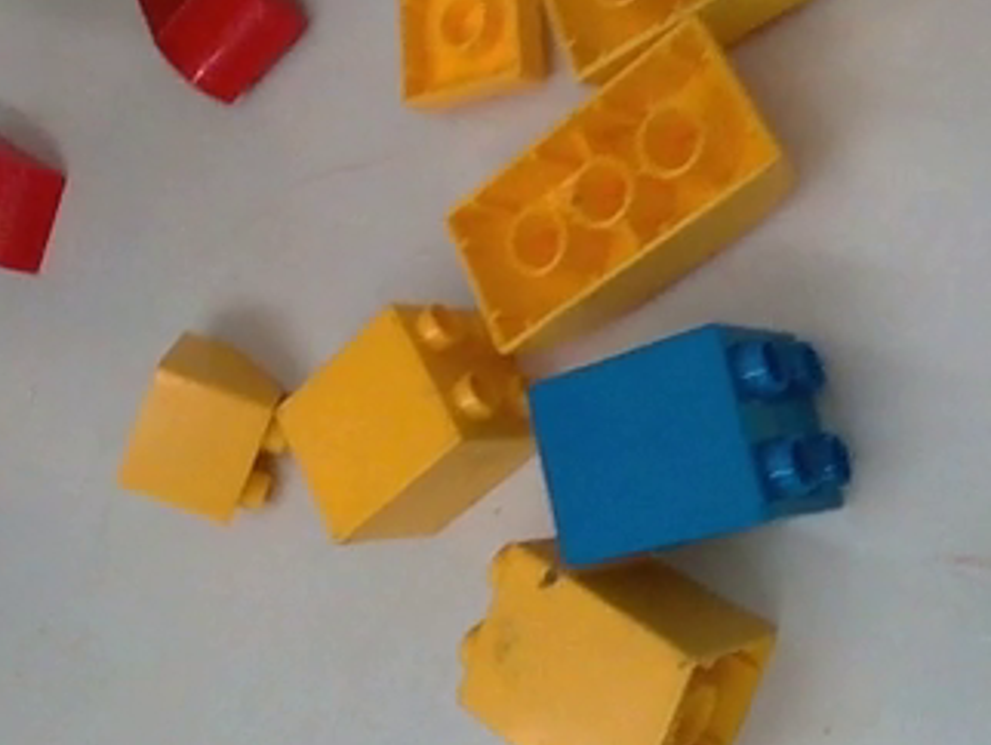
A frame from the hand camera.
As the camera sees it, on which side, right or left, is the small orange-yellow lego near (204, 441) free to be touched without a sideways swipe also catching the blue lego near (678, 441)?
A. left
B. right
A
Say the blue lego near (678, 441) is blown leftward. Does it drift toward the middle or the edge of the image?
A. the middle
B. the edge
A
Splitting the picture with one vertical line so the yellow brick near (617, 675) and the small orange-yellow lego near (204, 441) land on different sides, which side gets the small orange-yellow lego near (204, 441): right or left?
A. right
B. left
B
